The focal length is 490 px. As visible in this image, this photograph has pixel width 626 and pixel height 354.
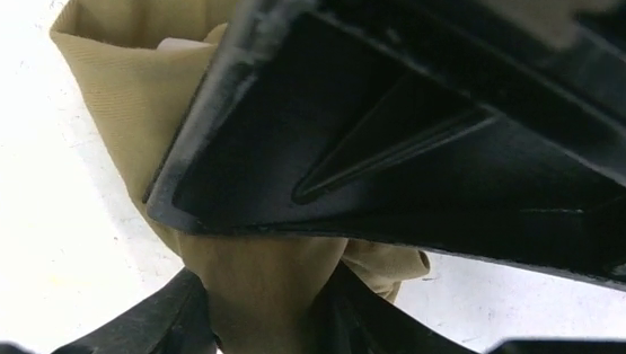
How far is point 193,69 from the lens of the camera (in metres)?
0.090

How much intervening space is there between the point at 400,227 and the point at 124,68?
58mm

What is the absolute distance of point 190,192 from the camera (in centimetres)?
8.6

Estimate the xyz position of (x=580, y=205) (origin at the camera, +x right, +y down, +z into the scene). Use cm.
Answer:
(4.1, 0.4, 7.8)

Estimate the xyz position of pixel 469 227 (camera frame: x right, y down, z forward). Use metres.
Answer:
(0.026, 0.008, 0.083)

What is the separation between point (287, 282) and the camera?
0.106m

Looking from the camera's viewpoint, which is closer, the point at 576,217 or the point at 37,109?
the point at 576,217

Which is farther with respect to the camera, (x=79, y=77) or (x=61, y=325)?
(x=61, y=325)

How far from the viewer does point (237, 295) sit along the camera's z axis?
108 mm

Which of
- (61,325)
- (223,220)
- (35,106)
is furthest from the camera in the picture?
(61,325)

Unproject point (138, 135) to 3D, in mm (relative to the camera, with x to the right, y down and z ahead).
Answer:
(-36, -8, 97)

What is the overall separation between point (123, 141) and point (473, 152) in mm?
68

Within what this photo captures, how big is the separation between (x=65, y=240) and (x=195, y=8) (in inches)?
3.38

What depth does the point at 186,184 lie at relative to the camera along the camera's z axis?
83mm

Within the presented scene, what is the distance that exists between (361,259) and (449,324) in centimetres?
6.5

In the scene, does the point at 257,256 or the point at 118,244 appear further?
the point at 118,244

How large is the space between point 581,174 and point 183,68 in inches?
2.63

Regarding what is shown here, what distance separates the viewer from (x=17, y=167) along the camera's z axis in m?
0.125

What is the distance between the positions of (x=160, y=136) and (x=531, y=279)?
126 mm

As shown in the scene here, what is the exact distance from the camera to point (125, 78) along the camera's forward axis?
91mm

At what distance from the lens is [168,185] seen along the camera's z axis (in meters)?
0.085

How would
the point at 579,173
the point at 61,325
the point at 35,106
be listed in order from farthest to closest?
the point at 61,325
the point at 35,106
the point at 579,173

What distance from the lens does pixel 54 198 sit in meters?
0.132
